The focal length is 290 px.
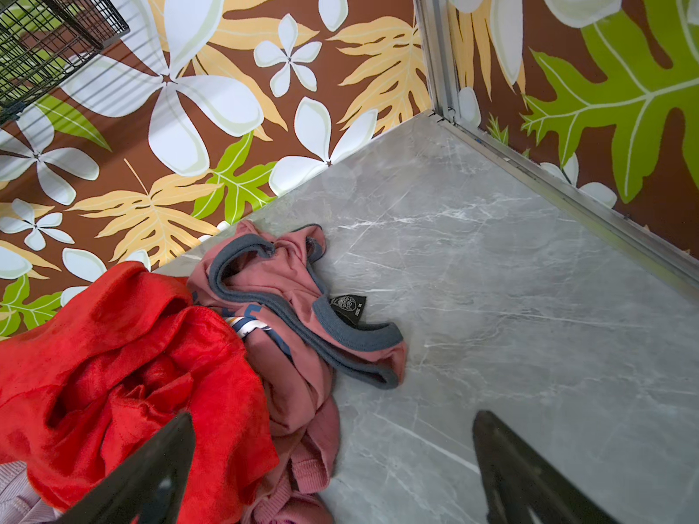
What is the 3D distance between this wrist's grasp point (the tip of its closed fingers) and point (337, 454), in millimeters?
169

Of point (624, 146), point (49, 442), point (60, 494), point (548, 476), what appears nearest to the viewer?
point (548, 476)

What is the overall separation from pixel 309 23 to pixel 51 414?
49.1cm

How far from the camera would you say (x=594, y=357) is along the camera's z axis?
215 mm

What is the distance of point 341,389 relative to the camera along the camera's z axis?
0.872ft

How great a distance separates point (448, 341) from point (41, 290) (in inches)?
29.58

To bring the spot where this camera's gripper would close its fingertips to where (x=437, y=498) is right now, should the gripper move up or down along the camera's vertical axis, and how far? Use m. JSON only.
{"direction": "down", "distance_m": 0.096}

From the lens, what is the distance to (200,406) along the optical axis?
8.50 inches

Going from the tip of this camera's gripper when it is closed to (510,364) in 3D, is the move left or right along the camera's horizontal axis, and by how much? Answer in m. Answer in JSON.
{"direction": "right", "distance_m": 0.127}

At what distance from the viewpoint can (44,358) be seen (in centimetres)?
18.7

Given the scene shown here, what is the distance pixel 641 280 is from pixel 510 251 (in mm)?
88

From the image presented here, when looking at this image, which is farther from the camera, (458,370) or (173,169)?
(173,169)

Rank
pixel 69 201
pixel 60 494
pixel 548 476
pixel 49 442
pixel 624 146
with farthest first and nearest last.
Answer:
pixel 69 201, pixel 624 146, pixel 60 494, pixel 49 442, pixel 548 476

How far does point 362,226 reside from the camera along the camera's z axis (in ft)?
1.27

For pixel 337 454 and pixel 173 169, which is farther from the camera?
pixel 173 169

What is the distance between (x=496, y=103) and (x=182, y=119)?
463 millimetres

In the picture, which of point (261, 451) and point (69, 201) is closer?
point (261, 451)

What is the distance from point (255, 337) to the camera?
0.862 ft

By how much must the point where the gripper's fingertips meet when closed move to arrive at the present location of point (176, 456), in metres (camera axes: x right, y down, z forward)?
(-0.046, 0.006, -0.007)

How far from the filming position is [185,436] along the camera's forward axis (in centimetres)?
9.1

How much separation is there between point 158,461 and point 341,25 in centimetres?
51.4

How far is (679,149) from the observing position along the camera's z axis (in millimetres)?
239

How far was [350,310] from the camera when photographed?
0.975 ft

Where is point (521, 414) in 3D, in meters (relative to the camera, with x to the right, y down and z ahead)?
(0.117, 0.098, 0.210)

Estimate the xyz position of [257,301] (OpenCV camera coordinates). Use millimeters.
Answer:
(-90, 35, 279)

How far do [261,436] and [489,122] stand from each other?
491 millimetres

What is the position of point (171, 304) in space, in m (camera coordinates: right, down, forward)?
(-0.157, 0.035, 0.249)
